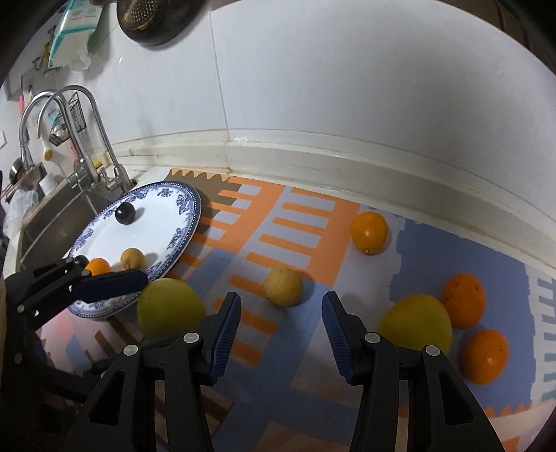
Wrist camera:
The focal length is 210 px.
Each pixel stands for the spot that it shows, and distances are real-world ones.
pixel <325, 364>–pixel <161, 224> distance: 0.219 m.
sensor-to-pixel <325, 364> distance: 0.116 m.
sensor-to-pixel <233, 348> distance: 0.128 m.
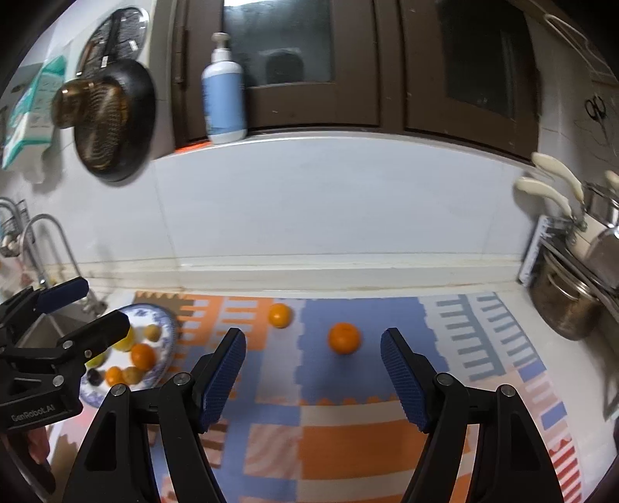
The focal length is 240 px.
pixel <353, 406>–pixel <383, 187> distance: 0.294 m.
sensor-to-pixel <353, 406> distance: 0.229 m.
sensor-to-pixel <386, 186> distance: 0.327 m.
